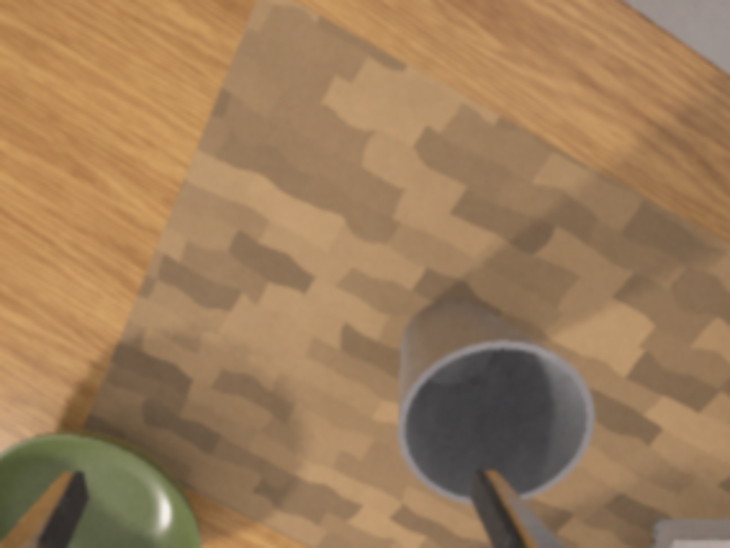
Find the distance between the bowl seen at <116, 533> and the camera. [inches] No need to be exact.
14
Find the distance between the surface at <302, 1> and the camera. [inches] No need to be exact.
12
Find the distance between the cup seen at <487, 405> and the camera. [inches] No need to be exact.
12
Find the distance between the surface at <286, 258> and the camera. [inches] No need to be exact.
13
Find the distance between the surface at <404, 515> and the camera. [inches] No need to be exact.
14
